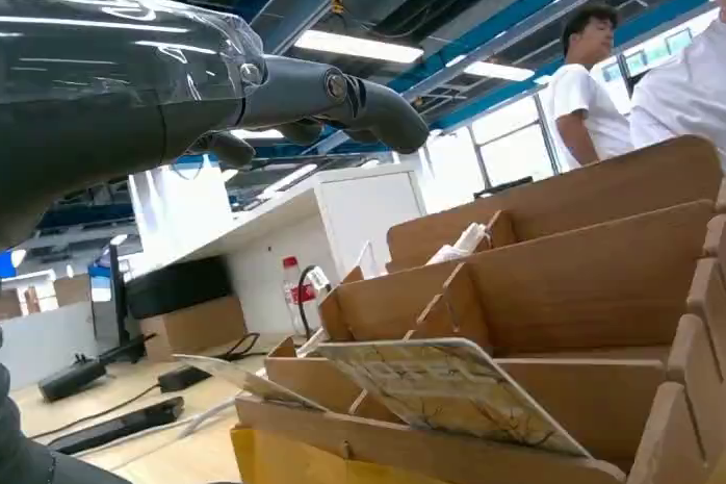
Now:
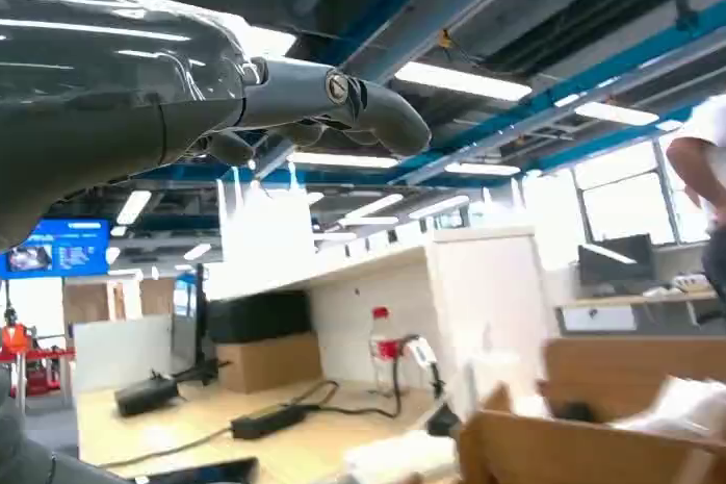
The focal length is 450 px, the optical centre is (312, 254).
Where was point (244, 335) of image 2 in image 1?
[167, 305]
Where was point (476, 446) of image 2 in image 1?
[339, 312]
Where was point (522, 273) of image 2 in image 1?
[403, 204]
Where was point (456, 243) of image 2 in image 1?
[341, 182]
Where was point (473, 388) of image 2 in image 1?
hidden
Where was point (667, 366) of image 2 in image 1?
[459, 224]
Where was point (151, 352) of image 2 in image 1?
[74, 341]
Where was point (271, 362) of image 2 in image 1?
[196, 328]
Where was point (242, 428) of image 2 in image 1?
[169, 381]
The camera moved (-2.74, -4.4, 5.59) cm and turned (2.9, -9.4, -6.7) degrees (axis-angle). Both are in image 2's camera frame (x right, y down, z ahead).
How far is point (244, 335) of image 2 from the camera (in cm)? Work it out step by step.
In image 1: (167, 305)
Lens distortion: small
With the camera's turn undone = (167, 305) rotated by (-2.9, 9.4, 6.7) degrees = (238, 313)
Disparity in y = 313 − 335 = -22 px
Pixels from centre = 313 − 254 = 59 px
Depth = (focal length × move down − pixels from centre × move ahead) ÷ disparity = (450 × (-4.4) − 59 × 5.59) ÷ (-22) = (-1980 − 329.81) ÷ (-22) = -2309.81 ÷ (-22) = 105.0 cm
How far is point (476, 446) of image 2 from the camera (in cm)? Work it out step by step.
In image 1: (339, 312)
Lens distortion: small
With the camera's turn undone = (339, 312) rotated by (-2.9, 9.4, 6.7) degrees = (406, 344)
Disparity in y = 344 − 446 = -102 px
Pixels from centre = 344 − 254 = 90 px
Depth = (focal length × move down − pixels from centre × move ahead) ÷ disparity = (450 × (-4.4) − 90 × 5.59) ÷ (-102) = (-1980 − 503.1) ÷ (-102) = -2483.1 ÷ (-102) = 24.3 cm
